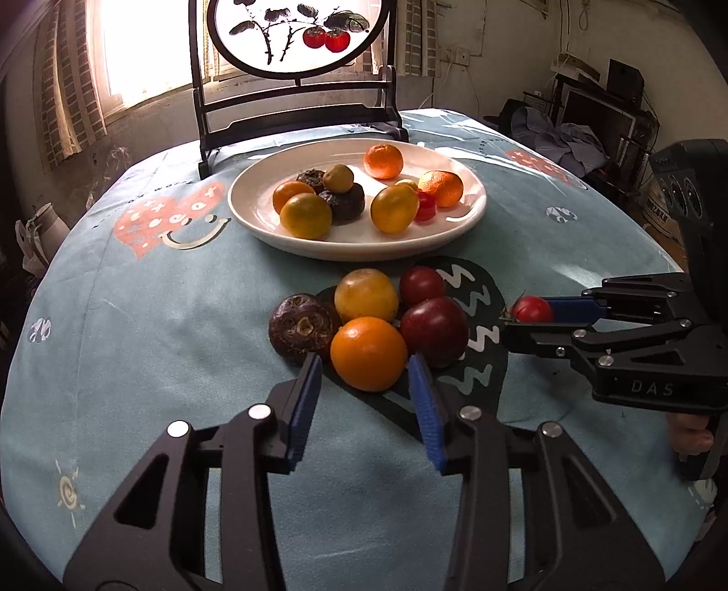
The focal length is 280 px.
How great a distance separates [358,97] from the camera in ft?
3.108

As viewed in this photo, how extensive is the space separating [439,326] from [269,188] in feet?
0.799

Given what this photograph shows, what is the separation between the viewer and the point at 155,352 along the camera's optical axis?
14.8cm

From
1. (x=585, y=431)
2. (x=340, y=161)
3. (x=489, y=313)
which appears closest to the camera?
(x=585, y=431)

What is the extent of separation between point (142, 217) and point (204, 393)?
10.13 inches

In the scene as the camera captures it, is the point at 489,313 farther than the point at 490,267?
No

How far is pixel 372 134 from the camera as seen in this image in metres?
0.478

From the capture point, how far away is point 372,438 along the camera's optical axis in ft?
0.411

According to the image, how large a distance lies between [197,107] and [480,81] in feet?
4.243

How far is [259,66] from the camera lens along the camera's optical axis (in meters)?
0.332

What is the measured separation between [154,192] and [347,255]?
346mm

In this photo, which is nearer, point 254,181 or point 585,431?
point 585,431

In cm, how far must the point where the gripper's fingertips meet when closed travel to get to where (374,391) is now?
1.8

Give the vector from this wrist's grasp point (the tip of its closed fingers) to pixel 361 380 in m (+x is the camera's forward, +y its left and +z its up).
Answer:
(-0.001, 0.001, -0.010)

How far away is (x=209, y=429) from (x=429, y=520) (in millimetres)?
104

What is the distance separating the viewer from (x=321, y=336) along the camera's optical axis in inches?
5.90

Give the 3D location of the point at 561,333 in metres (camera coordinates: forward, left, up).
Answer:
(0.115, -0.100, -0.023)

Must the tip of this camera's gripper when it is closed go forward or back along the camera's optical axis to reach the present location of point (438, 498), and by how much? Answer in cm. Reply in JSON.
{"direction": "back", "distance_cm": 2.9}

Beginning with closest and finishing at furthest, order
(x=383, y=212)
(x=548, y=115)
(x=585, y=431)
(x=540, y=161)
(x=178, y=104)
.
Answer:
(x=585, y=431)
(x=383, y=212)
(x=540, y=161)
(x=178, y=104)
(x=548, y=115)

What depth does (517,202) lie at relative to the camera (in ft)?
0.950

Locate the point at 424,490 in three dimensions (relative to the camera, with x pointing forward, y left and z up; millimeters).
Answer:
(105, -29, -96)

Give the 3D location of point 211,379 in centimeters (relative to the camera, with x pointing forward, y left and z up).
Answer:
(14.1, 9.0, -5.4)

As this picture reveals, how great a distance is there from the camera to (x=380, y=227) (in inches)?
8.55

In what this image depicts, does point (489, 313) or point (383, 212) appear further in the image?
point (383, 212)

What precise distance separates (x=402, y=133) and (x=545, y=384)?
1.479 ft

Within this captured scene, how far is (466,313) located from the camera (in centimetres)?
18.5

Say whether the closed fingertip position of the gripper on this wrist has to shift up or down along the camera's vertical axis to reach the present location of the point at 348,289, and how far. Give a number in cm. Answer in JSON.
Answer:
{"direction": "up", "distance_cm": 3.4}
